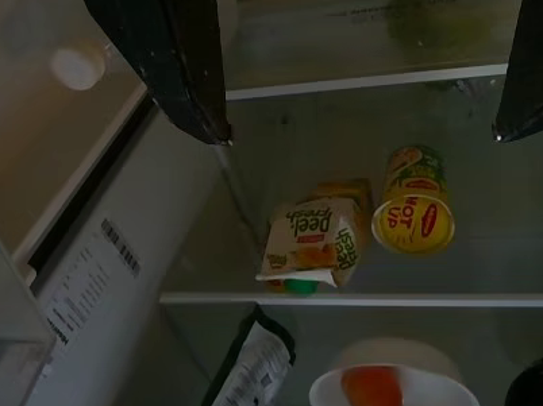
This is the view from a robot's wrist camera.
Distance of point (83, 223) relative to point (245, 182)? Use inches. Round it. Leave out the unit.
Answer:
14
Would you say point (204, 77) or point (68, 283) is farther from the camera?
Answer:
point (68, 283)
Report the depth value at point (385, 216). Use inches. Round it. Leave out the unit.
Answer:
23
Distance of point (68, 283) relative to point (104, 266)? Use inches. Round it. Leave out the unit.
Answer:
2
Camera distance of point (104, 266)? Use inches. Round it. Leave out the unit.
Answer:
19
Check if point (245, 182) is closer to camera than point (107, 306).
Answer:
No
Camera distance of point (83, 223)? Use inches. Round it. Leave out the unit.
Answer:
18
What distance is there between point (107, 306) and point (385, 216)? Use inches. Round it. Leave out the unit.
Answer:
12
